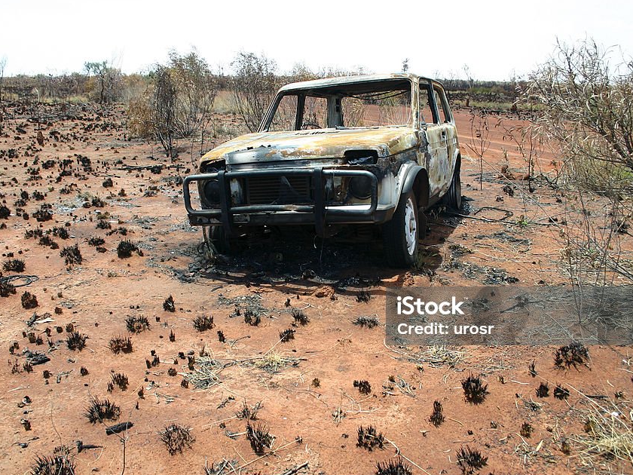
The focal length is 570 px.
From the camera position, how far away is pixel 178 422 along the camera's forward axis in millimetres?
3441

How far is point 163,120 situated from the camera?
17982 mm

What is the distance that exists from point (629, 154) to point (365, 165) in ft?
6.84

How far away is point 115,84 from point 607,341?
38.3 meters

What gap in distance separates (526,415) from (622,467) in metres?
0.62

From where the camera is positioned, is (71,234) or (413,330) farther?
(71,234)

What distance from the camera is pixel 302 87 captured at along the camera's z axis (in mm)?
6968

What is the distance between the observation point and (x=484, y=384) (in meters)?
3.76

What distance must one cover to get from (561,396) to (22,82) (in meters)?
55.1

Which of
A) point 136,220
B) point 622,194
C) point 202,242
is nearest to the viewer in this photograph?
point 622,194

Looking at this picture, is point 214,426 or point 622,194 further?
point 622,194

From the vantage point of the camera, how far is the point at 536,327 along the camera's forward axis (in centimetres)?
454

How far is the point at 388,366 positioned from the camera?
4111 millimetres

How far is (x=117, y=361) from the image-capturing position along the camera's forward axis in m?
4.28

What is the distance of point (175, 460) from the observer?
3.08m

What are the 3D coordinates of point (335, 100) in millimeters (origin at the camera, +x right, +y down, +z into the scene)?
(250, -1787, 7454)

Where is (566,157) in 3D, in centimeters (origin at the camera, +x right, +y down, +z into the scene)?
(208, -67, 478)

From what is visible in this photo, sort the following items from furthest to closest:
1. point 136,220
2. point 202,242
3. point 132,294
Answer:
1. point 136,220
2. point 202,242
3. point 132,294

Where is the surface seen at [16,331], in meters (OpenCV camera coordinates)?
(-2.59, 0.81, 4.91)

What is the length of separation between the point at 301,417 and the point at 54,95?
40.3 metres

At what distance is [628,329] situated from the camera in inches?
170

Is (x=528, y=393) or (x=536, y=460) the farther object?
(x=528, y=393)

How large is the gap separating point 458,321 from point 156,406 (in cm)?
249
